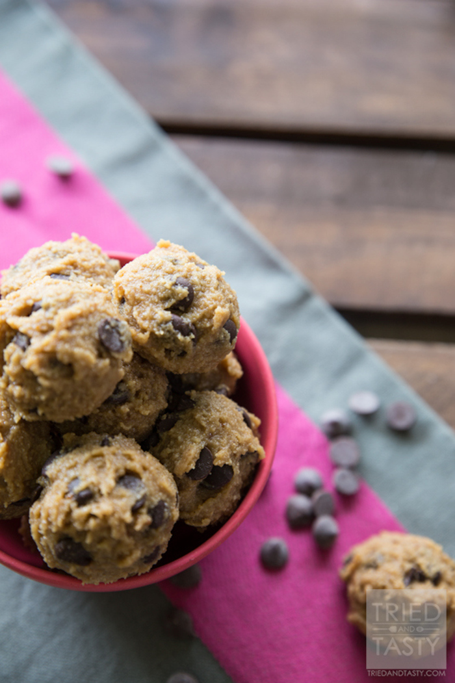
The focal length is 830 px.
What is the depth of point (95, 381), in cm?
19.8
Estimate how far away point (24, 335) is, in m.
0.198
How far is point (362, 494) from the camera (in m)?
0.288
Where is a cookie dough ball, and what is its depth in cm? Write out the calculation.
Position in the image: (103, 509)
Opposite edges: (73, 576), (134, 442)
Span in the image = √((134 − 73)² + (576 − 442)²) = 147 px
Real span ≈ 3.6 cm
Distance = focal length × real span / span in the image = 830 × 3.6 / 147 = 20.3 cm
